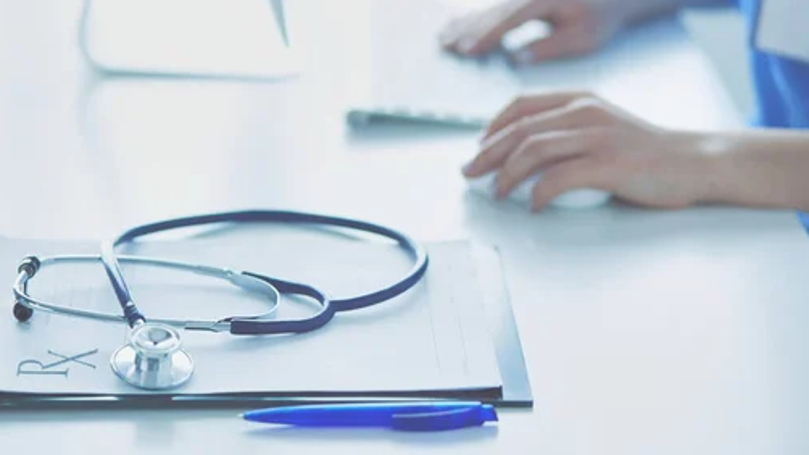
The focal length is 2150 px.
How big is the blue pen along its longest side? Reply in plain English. Judging from the image, the blue pen is about 131 millimetres long.
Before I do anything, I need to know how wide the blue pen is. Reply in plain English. The blue pen has a width of 12 millimetres.
